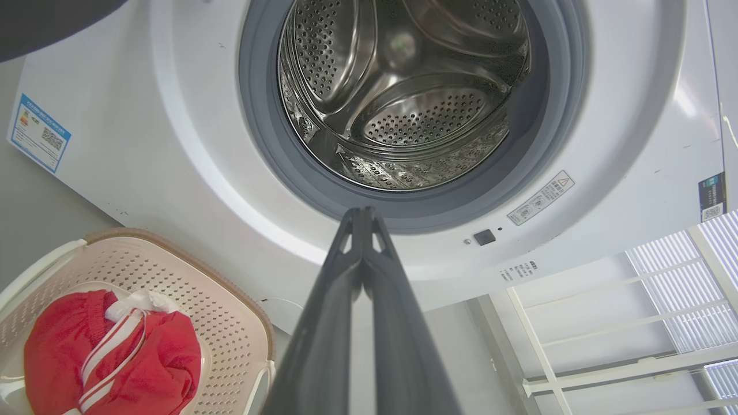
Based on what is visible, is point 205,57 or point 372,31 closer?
point 205,57

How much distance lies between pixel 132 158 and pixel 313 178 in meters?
0.228

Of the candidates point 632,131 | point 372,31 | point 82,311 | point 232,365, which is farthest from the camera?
point 372,31

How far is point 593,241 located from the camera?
0.330 meters

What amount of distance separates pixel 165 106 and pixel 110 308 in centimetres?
30.0

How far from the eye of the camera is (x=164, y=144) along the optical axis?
0.328 metres

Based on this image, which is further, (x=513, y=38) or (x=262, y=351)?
(x=513, y=38)

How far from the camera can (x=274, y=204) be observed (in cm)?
38.8

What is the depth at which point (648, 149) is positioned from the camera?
25.7cm

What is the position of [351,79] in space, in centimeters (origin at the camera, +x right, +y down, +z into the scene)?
(-3.3, -27.8, 64.8)

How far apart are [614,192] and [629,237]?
78 millimetres

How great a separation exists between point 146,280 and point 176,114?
0.257 m

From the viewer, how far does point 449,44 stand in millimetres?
573

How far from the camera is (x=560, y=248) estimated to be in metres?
0.344

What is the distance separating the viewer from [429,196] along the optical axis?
40.3 centimetres

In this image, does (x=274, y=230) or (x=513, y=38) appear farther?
(x=513, y=38)

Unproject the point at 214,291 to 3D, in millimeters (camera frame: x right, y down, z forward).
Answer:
(-223, 135, 414)

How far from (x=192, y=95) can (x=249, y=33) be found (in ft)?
0.336

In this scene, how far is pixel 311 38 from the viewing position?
0.614 meters

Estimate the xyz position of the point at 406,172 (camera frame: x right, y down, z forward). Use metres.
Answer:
(0.102, -0.068, 0.702)

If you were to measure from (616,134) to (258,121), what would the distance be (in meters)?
0.372

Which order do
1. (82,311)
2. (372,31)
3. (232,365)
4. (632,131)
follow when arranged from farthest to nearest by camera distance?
(372,31) > (232,365) > (82,311) > (632,131)

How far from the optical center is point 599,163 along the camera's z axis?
0.946 ft
